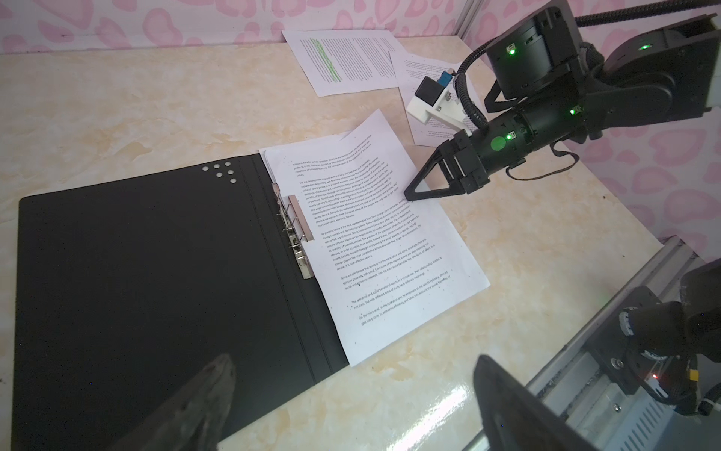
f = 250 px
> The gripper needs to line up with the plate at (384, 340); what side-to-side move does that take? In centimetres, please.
I can't answer that: there isn't a plate in the photo.
> How deep is the open folder at (136, 273) relative to the fingertips, in the gripper's pointing direction? In centimetres, please.
Approx. 16.7 centimeters.
